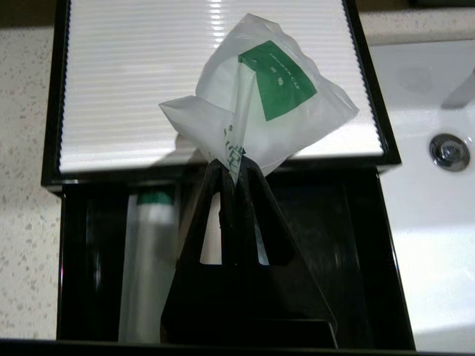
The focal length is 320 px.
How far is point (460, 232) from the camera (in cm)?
40.0
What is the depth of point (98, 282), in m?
0.22
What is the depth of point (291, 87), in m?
0.13
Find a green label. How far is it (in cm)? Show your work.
Pixel: (285, 85)
Opposite edges: (262, 43), (293, 108)
Apparent span = √((293 - 262)² + (108 - 43)²) = 72 px
True span ≈ 3.0 cm
Depth = focal length · true span / apparent span = 320 · 3.0 / 72 = 13.3 cm
